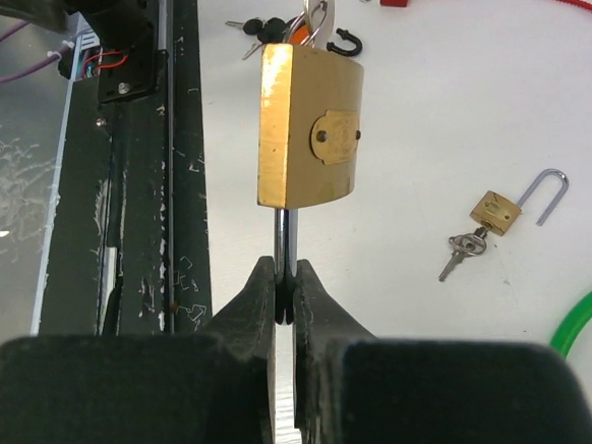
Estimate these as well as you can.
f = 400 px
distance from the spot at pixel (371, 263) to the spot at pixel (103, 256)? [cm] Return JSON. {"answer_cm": 25.1}
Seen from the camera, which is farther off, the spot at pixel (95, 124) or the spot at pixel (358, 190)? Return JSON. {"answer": "spot at pixel (95, 124)"}
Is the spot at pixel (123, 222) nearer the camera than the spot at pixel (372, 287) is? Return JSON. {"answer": false}
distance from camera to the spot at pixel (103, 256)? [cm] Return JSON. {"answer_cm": 37.7}
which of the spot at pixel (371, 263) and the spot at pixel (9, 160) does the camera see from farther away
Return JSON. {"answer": "spot at pixel (9, 160)"}
